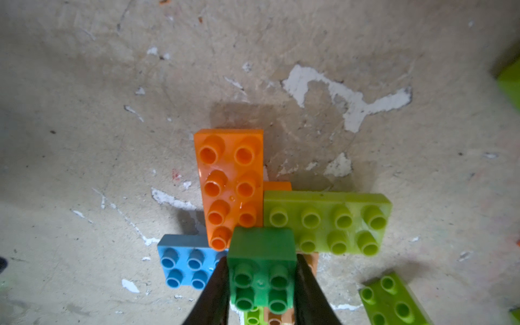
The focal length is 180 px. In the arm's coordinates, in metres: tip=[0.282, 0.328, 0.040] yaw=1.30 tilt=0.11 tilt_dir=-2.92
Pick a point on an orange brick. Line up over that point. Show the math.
Orange brick: pixel (230, 179)
Where the gripper would land: (260, 265)
Gap right in the image ≈ -0.015 m
Gap up in the image ≈ 0.043 m
Image right, in the arm's axes = (cos(yaw), sin(yaw)) = (cos(1.30), sin(1.30)) = (0.267, 0.964)
Image up, in the arm's axes = (-sin(yaw), cos(yaw)) = (-0.964, 0.267)
Move = gap right * image right + gap up * image up = -0.015 * (0.267, 0.964) + 0.043 * (-0.964, 0.267) = (-0.045, -0.003) m
Goal = tip + move = (0.282, 0.328) + (-0.045, -0.003) = (0.237, 0.325) m
Length of the move = sqrt((-0.045)^2 + (-0.003)^2) = 0.045 m
Lined up to begin with (within 0.02 m)? 0.045 >= 0.02, so no
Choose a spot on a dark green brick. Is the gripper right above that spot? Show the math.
Dark green brick: pixel (262, 245)
Where the gripper would land: (260, 265)
Gap right in the image ≈ 0.000 m
Gap up in the image ≈ 0.018 m
Image right, in the arm's axes = (cos(yaw), sin(yaw)) = (cos(1.30), sin(1.30)) = (0.267, 0.964)
Image up, in the arm's axes = (-sin(yaw), cos(yaw)) = (-0.964, 0.267)
Move = gap right * image right + gap up * image up = 0.000 * (0.267, 0.964) + 0.018 * (-0.964, 0.267) = (-0.017, 0.005) m
Goal = tip + move = (0.282, 0.328) + (-0.017, 0.005) = (0.265, 0.333) m
Length of the move = sqrt((-0.017)^2 + 0.005^2) = 0.018 m
Lined up (within 0.02 m)? 0.018 < 0.02, so yes
